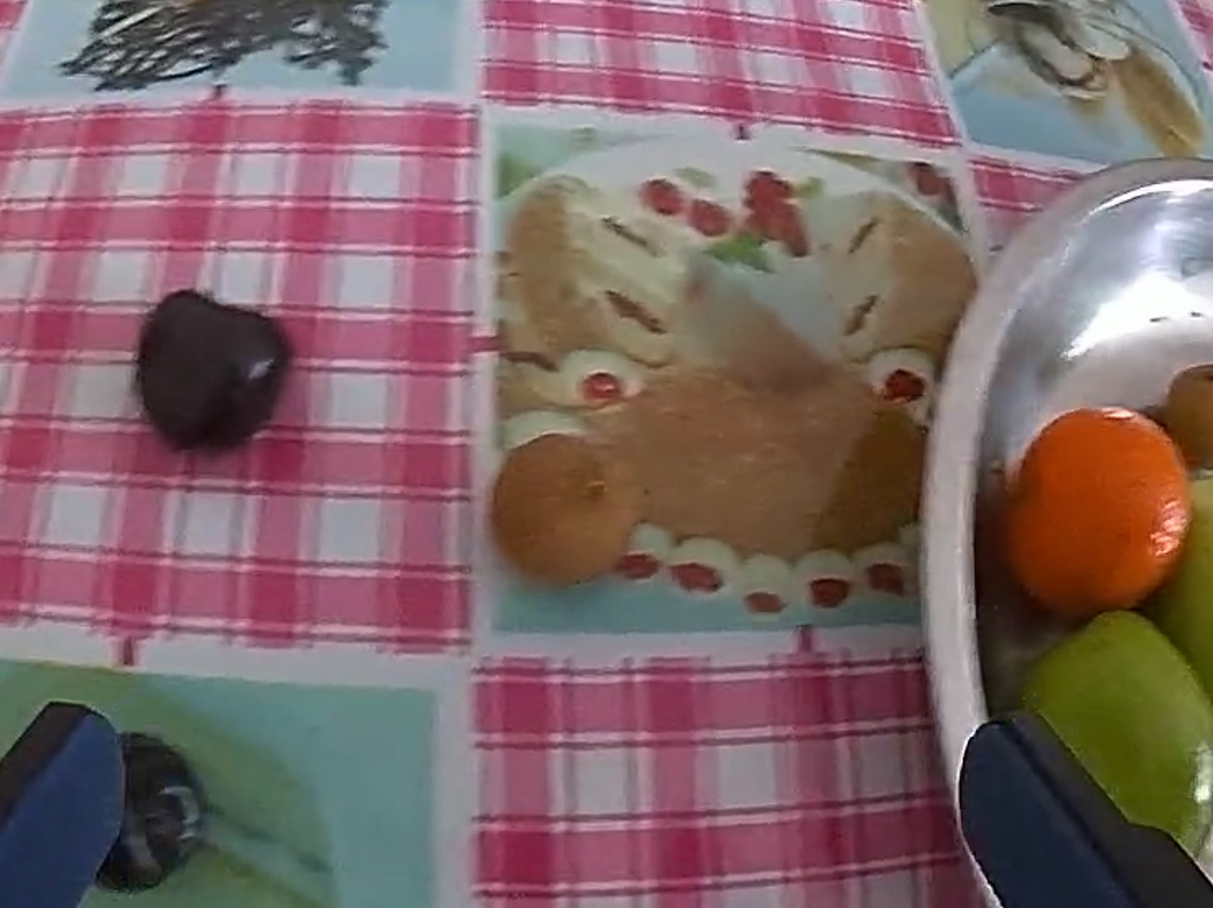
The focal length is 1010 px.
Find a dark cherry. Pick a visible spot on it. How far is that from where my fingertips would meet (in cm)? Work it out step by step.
Where the fingertips would meet: pixel (530, 677), depth ≈ 13.1 cm
Dark cherry: pixel (208, 365), depth ≈ 16.9 cm
Forward = object depth − fingertip depth = 16.9 − 13.1 = 3.8 cm
Right of the fingertips ≈ -5.6 cm
Down from the fingertips ≈ -4.3 cm
Total distance = √(forward² + right² + down²) = √(3.8² + (-5.6)² + (-4.3)²) = 8.0 cm
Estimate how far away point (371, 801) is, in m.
0.161
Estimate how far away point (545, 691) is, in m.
0.172
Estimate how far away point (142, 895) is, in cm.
14.8
